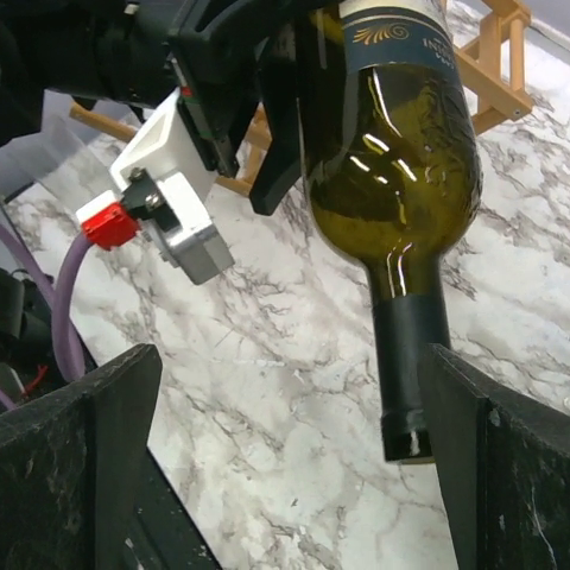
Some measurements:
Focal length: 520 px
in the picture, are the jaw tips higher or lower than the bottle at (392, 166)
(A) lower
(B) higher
(A)

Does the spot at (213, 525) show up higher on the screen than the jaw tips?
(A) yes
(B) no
(B)

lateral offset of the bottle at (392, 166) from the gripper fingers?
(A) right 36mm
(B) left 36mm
(A)

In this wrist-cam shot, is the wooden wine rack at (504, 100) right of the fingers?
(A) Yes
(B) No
(A)

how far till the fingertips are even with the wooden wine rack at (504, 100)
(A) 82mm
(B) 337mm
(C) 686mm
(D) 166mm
(B)

